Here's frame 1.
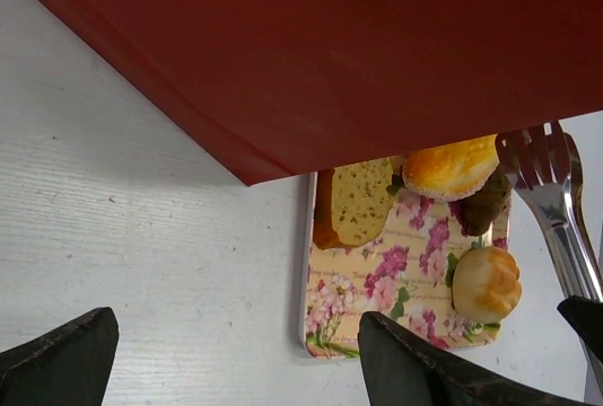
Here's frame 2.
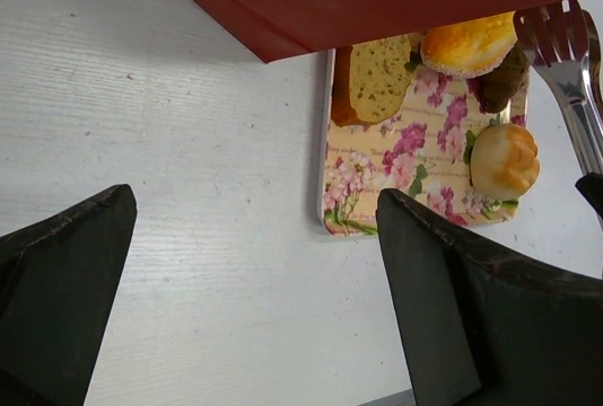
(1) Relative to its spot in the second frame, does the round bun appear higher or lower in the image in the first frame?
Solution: lower
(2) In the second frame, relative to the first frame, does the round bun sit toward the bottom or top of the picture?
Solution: top
